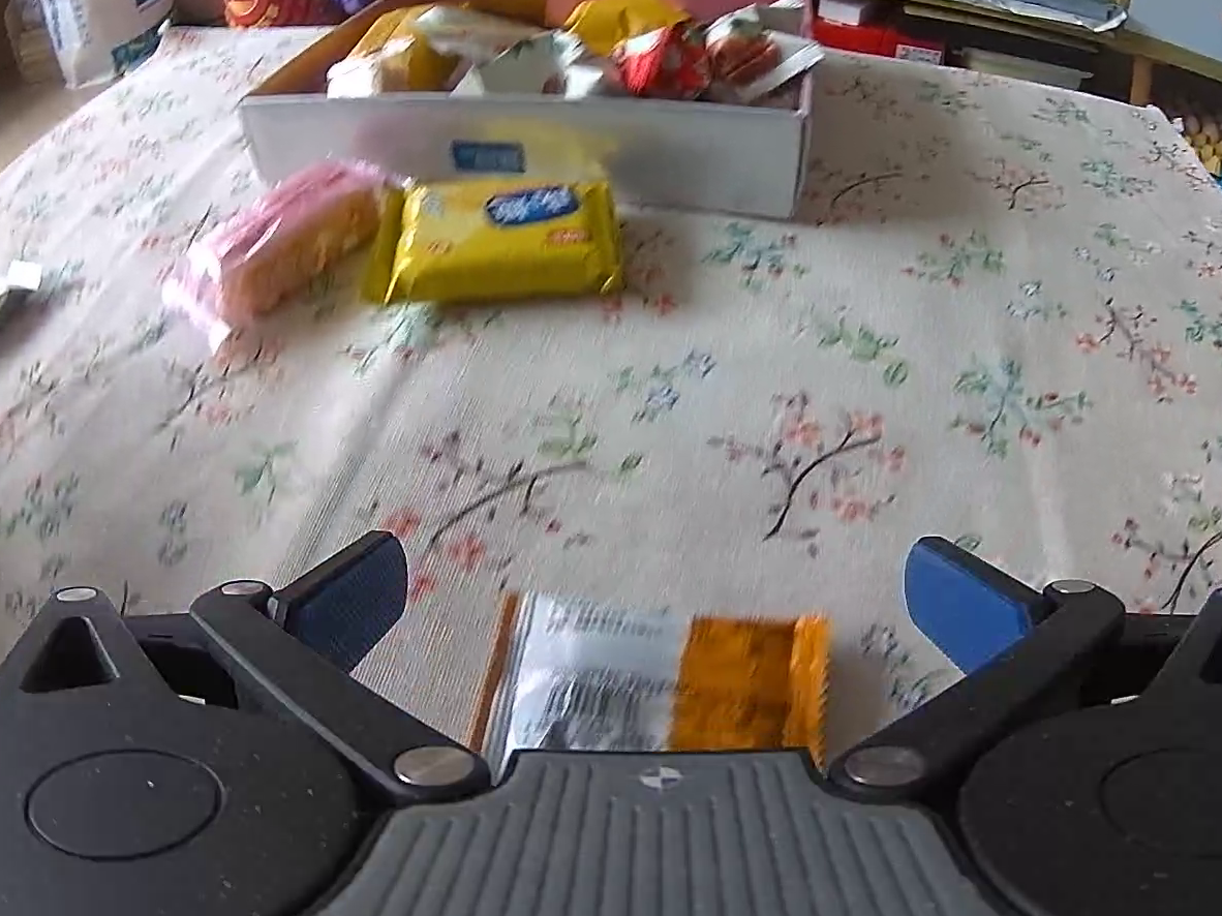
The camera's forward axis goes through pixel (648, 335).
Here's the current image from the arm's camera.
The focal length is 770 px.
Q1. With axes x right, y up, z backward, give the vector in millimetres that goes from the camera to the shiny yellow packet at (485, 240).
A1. (-59, 39, -249)

